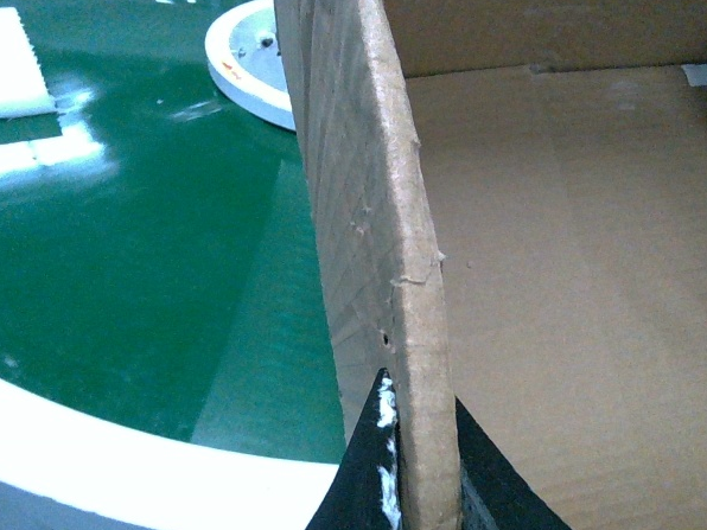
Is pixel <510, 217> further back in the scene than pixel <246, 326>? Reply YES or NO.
NO
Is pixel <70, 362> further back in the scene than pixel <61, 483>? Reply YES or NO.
YES
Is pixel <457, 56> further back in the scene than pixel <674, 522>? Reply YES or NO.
YES
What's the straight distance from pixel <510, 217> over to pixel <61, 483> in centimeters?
33.4 cm
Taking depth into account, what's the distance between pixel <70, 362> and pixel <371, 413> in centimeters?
43.2 cm
